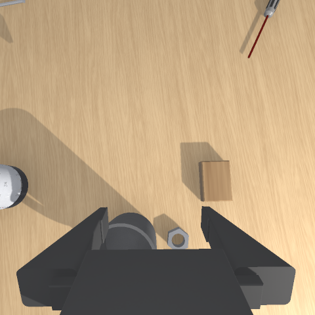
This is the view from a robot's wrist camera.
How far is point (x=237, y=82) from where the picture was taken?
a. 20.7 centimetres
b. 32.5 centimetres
b
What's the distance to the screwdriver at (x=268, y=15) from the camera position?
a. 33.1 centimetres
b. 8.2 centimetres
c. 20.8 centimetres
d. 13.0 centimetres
a
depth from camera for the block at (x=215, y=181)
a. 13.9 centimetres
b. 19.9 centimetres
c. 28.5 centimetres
c
